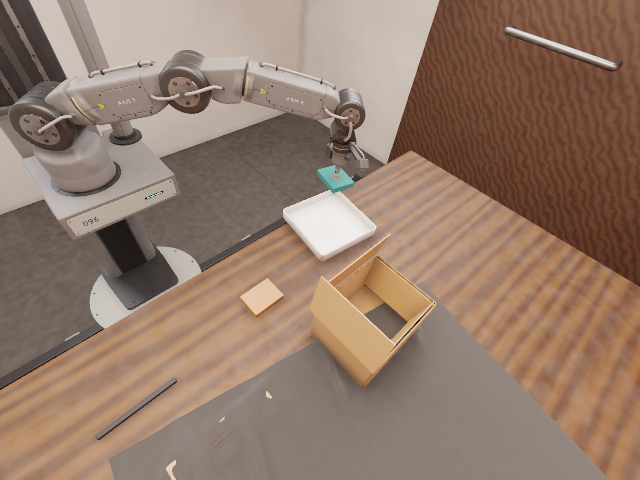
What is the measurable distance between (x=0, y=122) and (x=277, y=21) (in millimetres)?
2016

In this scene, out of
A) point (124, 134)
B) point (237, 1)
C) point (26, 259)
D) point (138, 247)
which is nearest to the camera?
point (124, 134)

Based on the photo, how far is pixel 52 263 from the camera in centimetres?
164.1

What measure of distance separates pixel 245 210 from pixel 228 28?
1.198 meters

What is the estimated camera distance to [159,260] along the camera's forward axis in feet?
4.627

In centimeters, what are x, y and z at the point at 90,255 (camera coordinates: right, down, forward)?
(-123.1, 8.3, 169.6)

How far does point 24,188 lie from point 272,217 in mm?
1413

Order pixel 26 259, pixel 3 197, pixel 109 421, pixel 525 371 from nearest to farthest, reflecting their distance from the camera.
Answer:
pixel 109 421
pixel 525 371
pixel 26 259
pixel 3 197

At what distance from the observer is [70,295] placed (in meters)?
1.540

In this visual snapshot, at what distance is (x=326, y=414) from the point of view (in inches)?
26.58

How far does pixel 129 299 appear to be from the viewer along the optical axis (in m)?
1.277

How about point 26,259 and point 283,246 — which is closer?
point 283,246

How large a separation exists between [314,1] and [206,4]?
802 millimetres

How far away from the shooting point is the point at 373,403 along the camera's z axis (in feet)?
2.292

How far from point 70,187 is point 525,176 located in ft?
6.577

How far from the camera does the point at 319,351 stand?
75.0 centimetres

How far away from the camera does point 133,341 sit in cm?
73.1

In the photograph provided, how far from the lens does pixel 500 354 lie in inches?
31.76

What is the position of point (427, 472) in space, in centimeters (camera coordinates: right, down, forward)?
(21.3, 46.1, 62.7)

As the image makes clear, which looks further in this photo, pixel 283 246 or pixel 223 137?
pixel 223 137

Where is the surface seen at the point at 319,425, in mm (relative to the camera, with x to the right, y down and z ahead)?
(-1, 387, 660)

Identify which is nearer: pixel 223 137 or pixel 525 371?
pixel 525 371

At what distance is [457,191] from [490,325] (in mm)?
561
